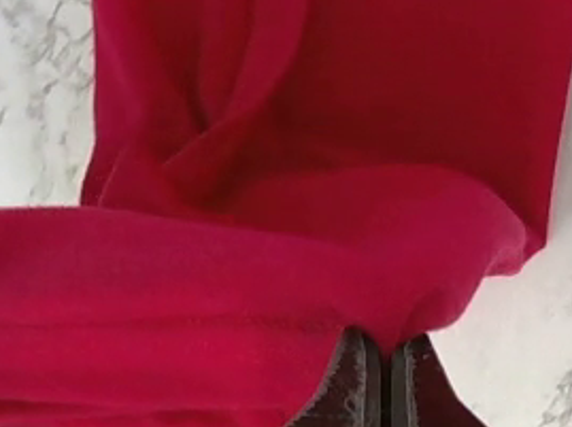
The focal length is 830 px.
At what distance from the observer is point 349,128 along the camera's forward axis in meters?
0.275

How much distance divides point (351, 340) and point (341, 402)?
3.1 cm

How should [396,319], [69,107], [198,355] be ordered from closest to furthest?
[396,319]
[198,355]
[69,107]

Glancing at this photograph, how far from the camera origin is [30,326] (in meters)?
0.184

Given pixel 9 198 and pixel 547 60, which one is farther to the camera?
pixel 9 198

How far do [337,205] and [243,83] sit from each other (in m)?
0.055

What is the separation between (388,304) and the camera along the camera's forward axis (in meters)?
0.143

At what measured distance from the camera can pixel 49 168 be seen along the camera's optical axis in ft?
1.140

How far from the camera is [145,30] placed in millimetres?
296

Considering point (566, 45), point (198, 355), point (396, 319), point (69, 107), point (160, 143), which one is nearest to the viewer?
point (396, 319)

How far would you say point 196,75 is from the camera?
0.965 feet

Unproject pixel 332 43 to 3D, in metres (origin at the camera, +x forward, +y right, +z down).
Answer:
(0.271, 0.016, -0.055)

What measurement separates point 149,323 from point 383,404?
0.238 feet

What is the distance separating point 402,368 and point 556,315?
16.6 cm

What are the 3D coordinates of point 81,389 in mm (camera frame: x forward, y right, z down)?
(188, -44, 39)

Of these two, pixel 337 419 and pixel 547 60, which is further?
pixel 547 60

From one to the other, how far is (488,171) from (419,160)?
2.2cm

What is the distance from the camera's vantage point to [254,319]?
0.163 meters

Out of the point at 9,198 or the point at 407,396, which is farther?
the point at 9,198

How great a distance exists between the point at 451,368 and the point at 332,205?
80mm

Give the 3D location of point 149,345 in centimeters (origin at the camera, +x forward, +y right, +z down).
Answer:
(17.5, -2.7, 2.7)

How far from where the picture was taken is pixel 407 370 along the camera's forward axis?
11.8 centimetres

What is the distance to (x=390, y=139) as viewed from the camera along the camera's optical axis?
27.0 centimetres
